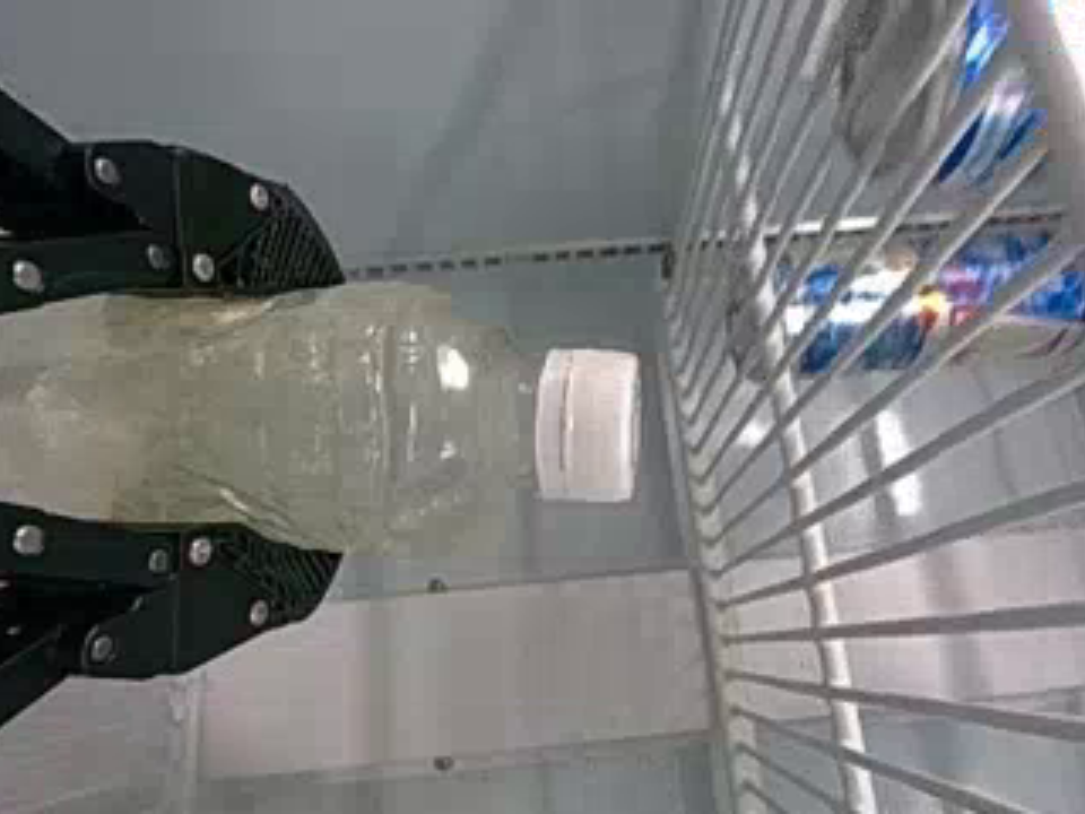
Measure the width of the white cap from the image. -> 1.9 cm.
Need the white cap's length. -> 2.9 cm.
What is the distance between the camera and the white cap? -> 13.8 cm.
